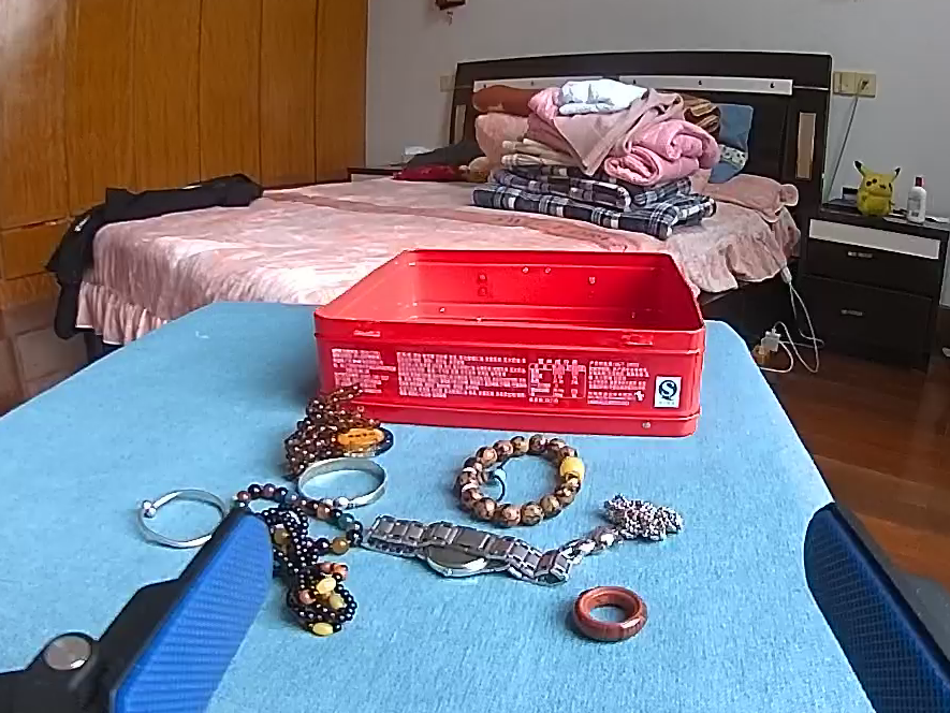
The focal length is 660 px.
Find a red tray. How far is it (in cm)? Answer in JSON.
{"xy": [464, 338], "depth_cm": 38.9}
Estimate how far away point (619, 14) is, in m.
2.731
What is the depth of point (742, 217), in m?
1.985
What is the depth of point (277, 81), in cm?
340.2
